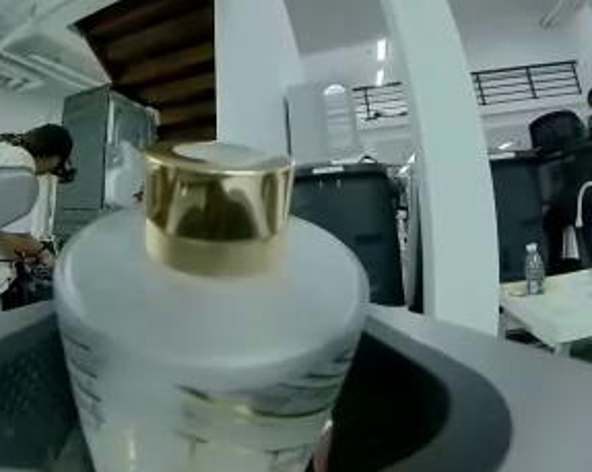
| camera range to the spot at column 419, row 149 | 1.05 m |
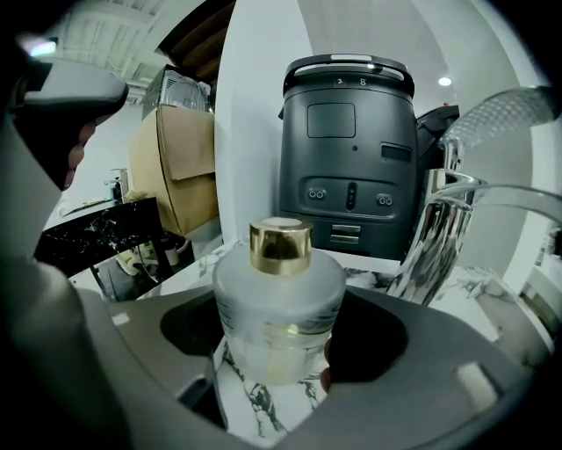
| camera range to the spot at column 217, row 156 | 0.46 m |
